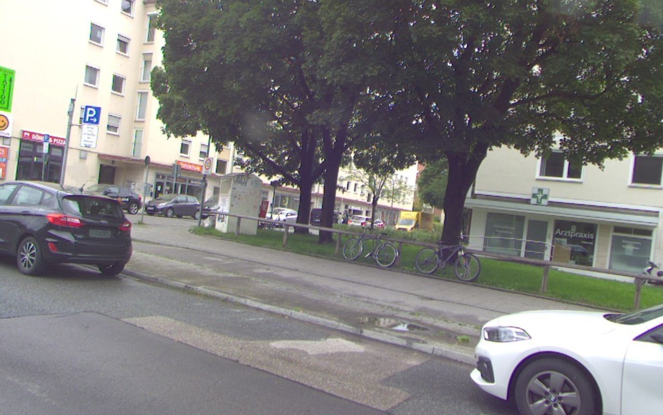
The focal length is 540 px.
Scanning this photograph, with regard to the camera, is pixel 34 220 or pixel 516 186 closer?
pixel 34 220

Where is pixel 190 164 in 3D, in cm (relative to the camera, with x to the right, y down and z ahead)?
(-1096, -319, 4183)

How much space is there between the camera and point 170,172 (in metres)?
40.7

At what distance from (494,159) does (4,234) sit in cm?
2360

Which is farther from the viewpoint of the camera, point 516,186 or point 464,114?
point 516,186

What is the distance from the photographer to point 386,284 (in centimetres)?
1153

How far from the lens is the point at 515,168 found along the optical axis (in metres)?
27.3

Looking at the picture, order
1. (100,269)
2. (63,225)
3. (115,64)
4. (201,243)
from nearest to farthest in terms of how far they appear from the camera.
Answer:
1. (63,225)
2. (100,269)
3. (201,243)
4. (115,64)

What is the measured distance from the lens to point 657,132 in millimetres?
14255

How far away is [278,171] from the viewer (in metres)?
23.7

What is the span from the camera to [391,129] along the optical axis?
1461 centimetres

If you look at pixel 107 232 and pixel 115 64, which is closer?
pixel 107 232

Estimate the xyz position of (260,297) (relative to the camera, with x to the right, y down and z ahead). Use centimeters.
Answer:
(-118, 145, 892)

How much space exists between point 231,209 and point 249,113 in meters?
3.28

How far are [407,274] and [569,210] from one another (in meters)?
14.8

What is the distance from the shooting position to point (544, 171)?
27.0 meters

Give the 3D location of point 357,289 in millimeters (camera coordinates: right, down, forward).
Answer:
(521, 1592, 10692)

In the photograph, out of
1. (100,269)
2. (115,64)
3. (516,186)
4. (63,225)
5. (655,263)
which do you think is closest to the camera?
(63,225)

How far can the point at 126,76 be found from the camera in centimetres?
3866

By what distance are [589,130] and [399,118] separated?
878cm

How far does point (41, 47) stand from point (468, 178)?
29484 mm

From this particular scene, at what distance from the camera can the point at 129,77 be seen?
128 ft

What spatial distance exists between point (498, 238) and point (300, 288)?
19508 mm
